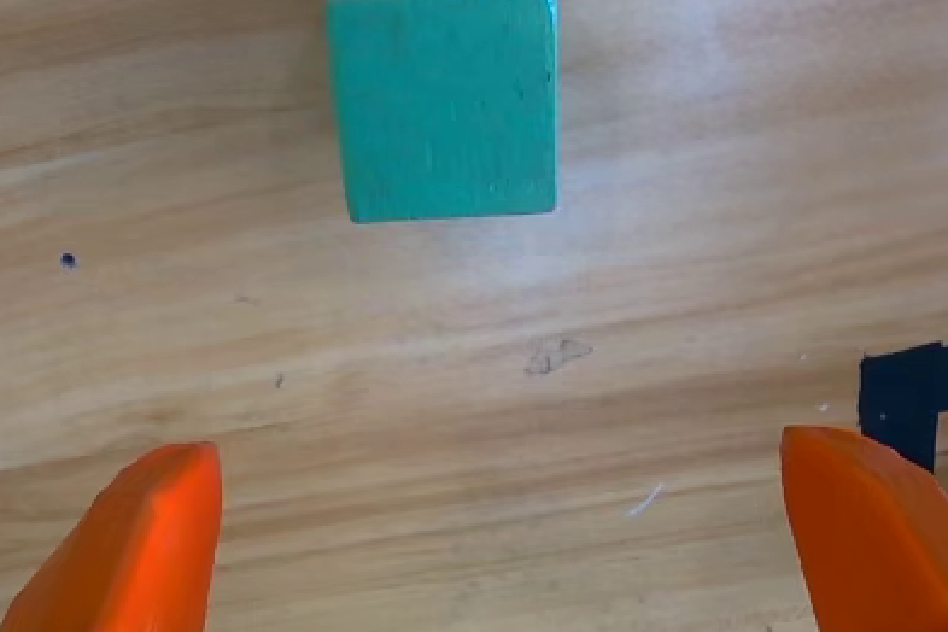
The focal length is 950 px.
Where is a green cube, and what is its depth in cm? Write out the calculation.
Pixel: (442, 95)
Opposite edges: (335, 98), (559, 86)
Apparent size = √((559 - 335)² + (98 - 86)²) = 224 px
Real size ≈ 4.0 cm
Distance = focal length · real size / apparent size = 950 · 4.0 / 224 = 17.0 cm
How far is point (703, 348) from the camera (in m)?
0.241
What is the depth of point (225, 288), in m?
0.233
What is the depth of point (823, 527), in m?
0.127
